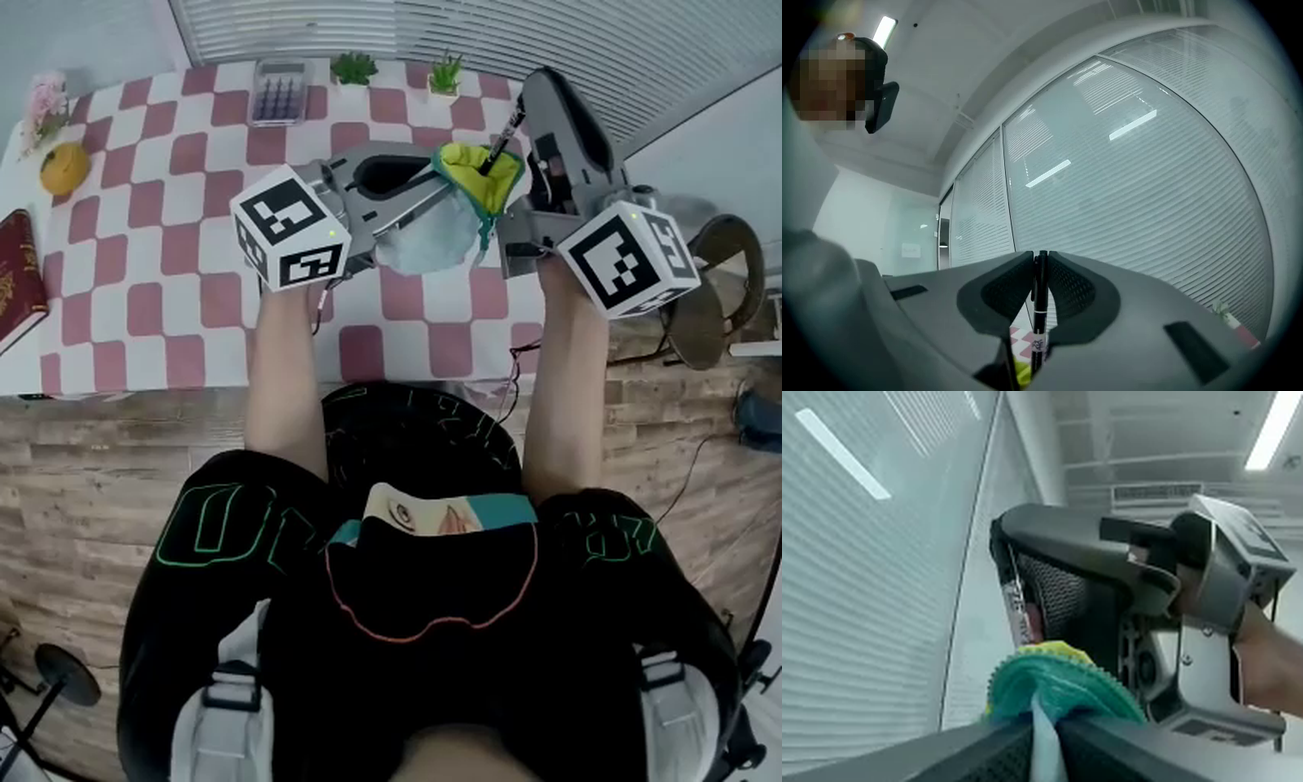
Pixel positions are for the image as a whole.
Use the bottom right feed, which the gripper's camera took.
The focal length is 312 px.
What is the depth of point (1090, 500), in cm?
321.3
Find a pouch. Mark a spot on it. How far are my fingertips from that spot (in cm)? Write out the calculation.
Where the fingertips would meet: at (1060, 695), depth ≈ 11.0 cm
Pouch: at (1059, 687), depth ≈ 8.2 cm
Ahead = object depth - fingertip depth = 8.2 - 11.0 = -2.8 cm
Right of the fingertips ≈ -0.2 cm
Down from the fingertips ≈ -1.6 cm
Straight-line distance = √(ahead² + right² + down²) = √((-2.8)² + (-0.2)² + (-1.6)²) = 3.2 cm
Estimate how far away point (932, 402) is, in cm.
80.9
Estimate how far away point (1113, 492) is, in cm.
300.9
